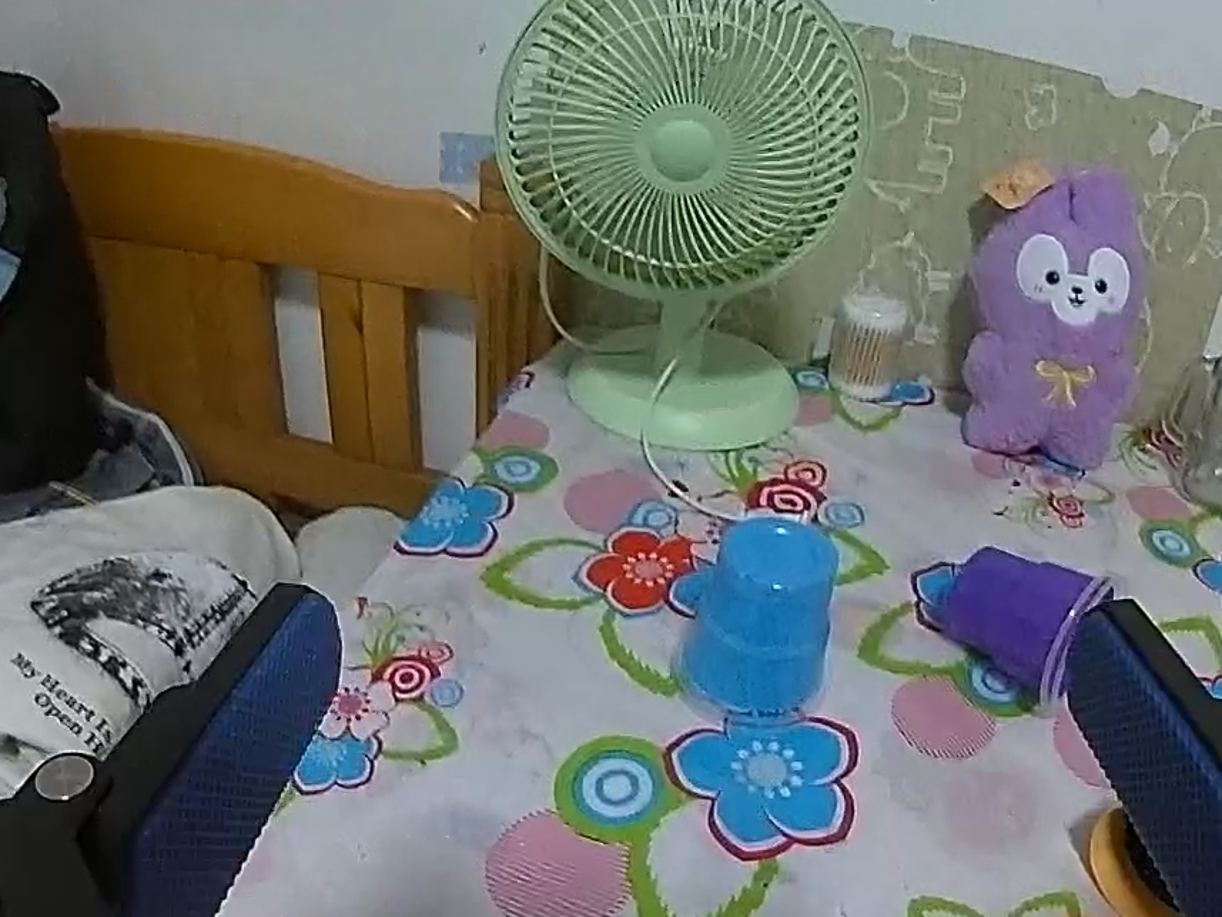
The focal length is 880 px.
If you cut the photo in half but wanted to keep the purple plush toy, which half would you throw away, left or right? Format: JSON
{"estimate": "left"}
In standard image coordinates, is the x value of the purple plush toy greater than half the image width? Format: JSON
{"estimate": "yes"}
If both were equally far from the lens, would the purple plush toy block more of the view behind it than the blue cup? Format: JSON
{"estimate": "yes"}
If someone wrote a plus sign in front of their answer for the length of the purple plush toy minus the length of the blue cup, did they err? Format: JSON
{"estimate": "no"}
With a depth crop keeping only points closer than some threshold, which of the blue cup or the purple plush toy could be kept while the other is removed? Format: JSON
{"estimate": "the blue cup"}
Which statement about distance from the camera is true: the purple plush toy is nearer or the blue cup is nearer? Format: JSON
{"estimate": "the blue cup is nearer"}
